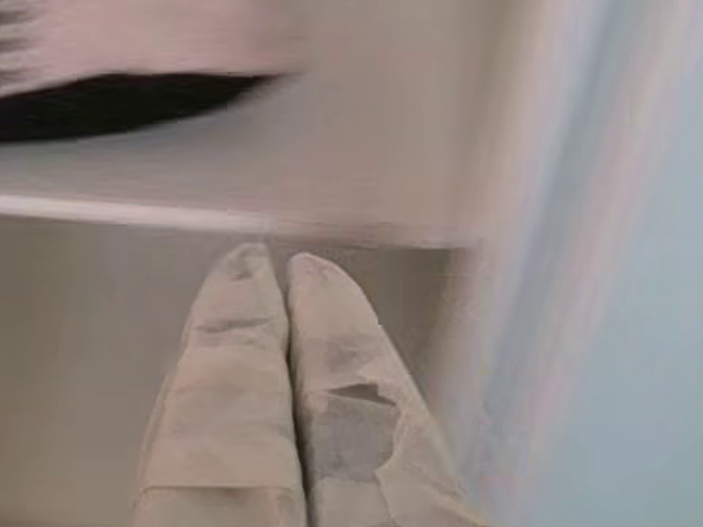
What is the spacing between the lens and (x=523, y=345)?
0.634 metres

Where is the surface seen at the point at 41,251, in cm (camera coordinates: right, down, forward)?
(-40.9, -1.7, 129.3)

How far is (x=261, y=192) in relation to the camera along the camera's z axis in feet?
2.311

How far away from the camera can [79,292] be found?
1.247 m

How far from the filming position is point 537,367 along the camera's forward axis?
2.097ft

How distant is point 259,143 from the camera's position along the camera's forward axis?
0.740m

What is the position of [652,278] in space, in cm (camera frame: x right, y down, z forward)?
(16.4, 1.0, 59.9)

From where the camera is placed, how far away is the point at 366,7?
891mm

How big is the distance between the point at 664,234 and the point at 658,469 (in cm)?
21.4

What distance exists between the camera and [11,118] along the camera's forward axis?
0.676m

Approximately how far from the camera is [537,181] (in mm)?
569

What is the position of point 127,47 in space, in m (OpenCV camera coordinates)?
(-0.149, -0.143, 0.666)

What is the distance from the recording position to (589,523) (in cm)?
75.8

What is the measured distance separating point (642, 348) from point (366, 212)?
0.193m
